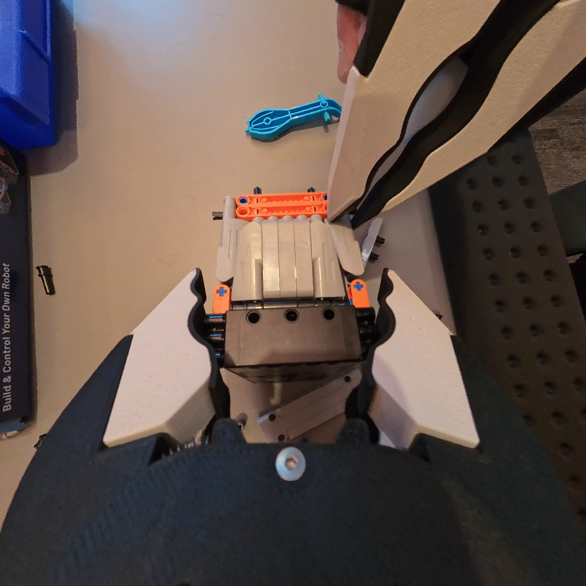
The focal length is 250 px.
> How far from the camera would you say the spot at x=414, y=24 is?
0.069 m
> The spot at x=334, y=193 — depth?
0.118 m
> Between the spot at x=26, y=56 and the spot at x=296, y=401, how far is it?
0.336 m
> Which of these is closer to the viewer: the spot at x=41, y=93 or the spot at x=576, y=258?
the spot at x=41, y=93
> Say how far the spot at x=576, y=258 is from the spot at x=41, y=93.
0.718 m
